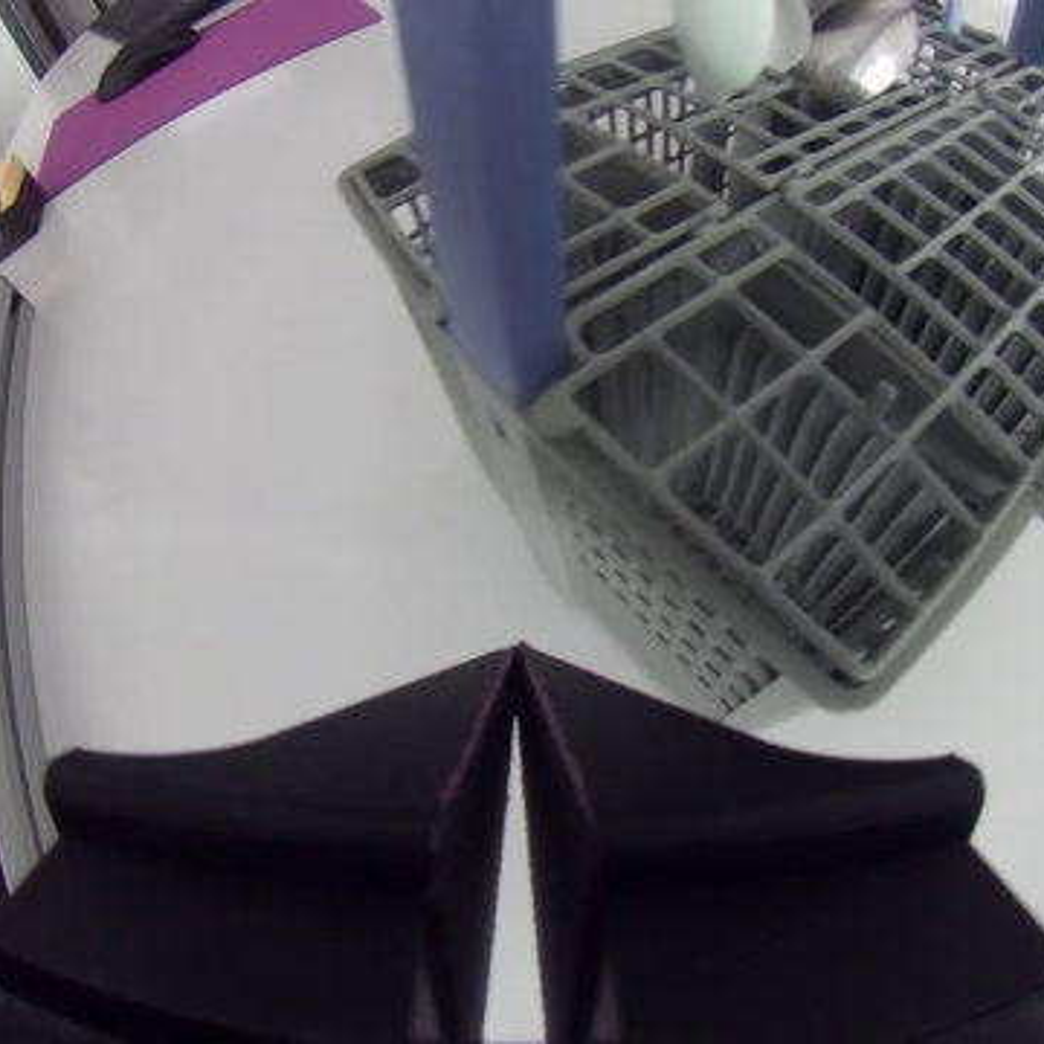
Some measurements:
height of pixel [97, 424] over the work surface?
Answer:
Measured up from the work surface, pixel [97, 424] is at 0.00 metres.
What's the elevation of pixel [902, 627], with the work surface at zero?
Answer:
Pixel [902, 627] is 0.12 metres above the work surface.
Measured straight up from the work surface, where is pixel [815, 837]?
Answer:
Relative to the work surface, the height of pixel [815, 837] is 0.15 metres.
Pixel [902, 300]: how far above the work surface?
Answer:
Relative to the work surface, the height of pixel [902, 300] is 0.12 metres.
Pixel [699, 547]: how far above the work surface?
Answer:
Relative to the work surface, the height of pixel [699, 547] is 0.12 metres.
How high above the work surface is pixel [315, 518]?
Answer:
Relative to the work surface, the height of pixel [315, 518] is 0.00 metres.
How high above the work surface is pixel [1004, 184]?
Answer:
Pixel [1004, 184] is 0.12 metres above the work surface.
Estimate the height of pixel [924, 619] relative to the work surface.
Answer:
Pixel [924, 619] is 0.12 metres above the work surface.
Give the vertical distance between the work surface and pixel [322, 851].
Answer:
Measured up from the work surface, pixel [322, 851] is at 0.16 metres.
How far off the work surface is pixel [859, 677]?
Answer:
Pixel [859, 677] is 0.12 metres above the work surface.
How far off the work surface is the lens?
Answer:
The lens's height over the work surface is 0.20 metres.
